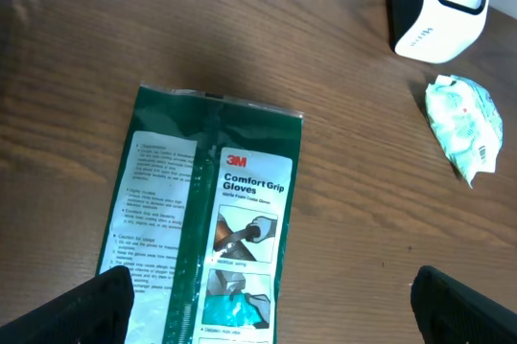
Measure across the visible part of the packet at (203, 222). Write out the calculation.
True size ≈ 13.2 cm
Edges: (111, 211), (286, 233)
Apparent size = √((286 - 111)² + (233 - 211)²) = 176 px
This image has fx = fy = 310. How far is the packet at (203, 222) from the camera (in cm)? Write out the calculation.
Depth = focal length · true size / apparent size = 310 · 13.2 / 176 = 23.2 cm
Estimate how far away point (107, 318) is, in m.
0.085
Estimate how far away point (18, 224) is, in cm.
20.9
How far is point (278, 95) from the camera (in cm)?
30.2
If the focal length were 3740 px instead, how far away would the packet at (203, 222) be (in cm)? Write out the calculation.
Depth = focal length · true size / apparent size = 3740 · 13.2 / 176 = 280.5 cm
